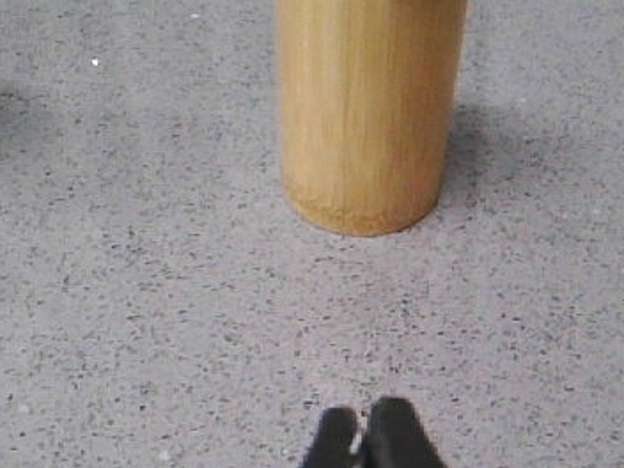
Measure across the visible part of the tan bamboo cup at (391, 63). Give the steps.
Actual span ≈ 7.3 cm
Edge pixels: (279, 63), (456, 63)
Span in pixels = 456 − 279 = 177 px
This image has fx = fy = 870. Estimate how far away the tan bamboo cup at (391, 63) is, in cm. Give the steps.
Depth = focal length × actual span / span in pixels = 870 × 7.3 / 177 = 35.9 cm
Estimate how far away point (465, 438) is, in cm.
33.1
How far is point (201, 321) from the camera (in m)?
0.365
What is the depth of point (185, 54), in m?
0.507
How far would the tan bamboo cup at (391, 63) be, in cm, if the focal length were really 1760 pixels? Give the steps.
Depth = focal length × actual span / span in pixels = 1760 × 7.3 / 177 = 72.6 cm
